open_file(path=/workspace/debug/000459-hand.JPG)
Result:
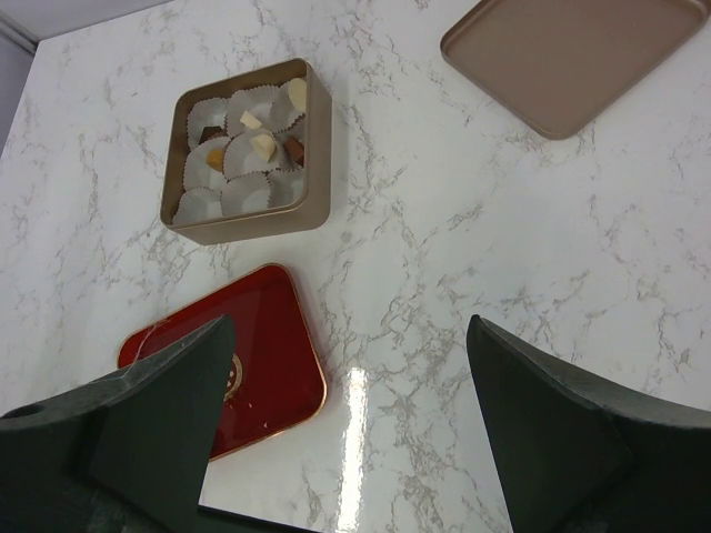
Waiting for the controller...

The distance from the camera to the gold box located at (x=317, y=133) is 18.2 inches.
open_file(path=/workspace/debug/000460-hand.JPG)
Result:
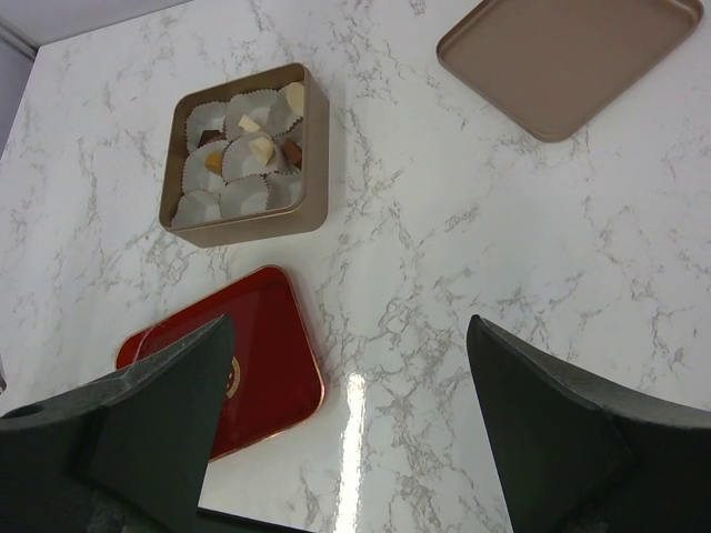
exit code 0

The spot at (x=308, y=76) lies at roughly 18.6 inches from the camera.
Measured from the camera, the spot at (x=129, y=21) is 29.0 inches away.
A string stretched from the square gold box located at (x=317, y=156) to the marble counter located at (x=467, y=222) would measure 6.8 inches.
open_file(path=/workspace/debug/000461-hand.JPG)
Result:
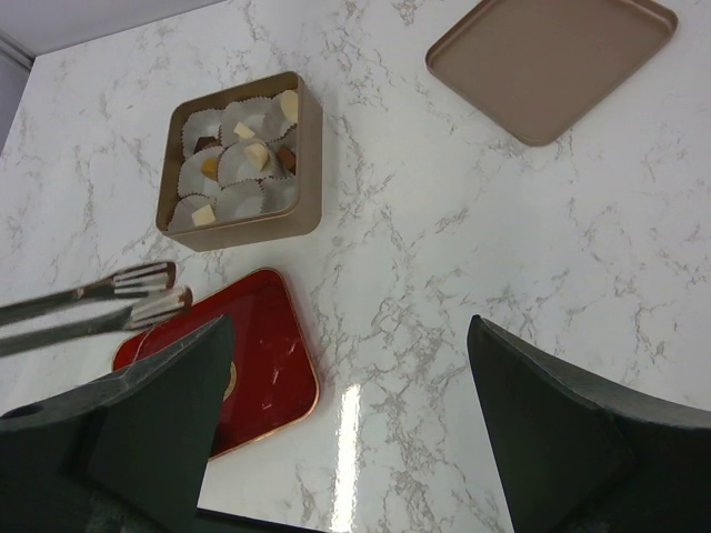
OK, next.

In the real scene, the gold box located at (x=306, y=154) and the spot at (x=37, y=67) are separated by 27.4 inches, point to point.
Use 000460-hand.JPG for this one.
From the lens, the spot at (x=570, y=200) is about 15.5 inches away.
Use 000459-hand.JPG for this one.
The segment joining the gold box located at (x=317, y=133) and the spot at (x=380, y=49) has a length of 5.8 inches.
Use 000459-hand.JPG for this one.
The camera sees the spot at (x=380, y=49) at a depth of 20.3 inches.
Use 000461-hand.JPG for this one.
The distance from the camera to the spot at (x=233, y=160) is 20.9 inches.
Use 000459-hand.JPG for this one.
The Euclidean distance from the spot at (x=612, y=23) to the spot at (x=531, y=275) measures 10.6 inches.
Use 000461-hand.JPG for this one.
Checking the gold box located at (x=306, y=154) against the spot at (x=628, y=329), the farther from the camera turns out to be the gold box located at (x=306, y=154).
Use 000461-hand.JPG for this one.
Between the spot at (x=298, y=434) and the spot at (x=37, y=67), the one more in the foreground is the spot at (x=298, y=434).
